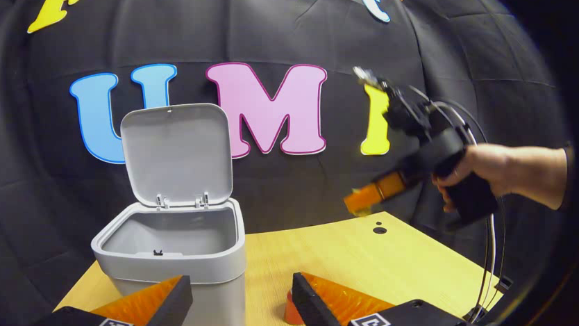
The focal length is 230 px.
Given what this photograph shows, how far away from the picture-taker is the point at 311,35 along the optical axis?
1.923 feet

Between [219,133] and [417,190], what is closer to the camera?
[219,133]

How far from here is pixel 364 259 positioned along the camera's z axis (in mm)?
612

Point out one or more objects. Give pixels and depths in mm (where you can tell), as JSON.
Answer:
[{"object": "table", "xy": [406, 260], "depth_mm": 587}, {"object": "pop can", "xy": [292, 310]}, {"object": "garbage bin", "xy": [180, 260], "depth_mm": 192}]

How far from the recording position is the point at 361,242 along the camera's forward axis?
713mm

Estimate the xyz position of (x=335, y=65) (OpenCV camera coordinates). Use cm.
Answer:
(16.3, -34.7, 63.9)

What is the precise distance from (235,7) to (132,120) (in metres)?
0.49

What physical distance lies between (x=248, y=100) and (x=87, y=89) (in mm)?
489

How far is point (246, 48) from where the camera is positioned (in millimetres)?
539

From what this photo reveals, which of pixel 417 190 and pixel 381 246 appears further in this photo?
pixel 417 190

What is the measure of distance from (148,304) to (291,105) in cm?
62.6

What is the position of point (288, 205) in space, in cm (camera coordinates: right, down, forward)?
(0.0, 16.5, 75.6)

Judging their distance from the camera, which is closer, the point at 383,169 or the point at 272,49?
the point at 272,49

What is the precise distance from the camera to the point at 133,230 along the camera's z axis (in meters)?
0.32

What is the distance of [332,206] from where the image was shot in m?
0.82

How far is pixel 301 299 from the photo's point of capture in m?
0.11

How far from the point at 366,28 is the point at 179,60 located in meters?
0.65

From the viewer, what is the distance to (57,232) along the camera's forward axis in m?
0.47
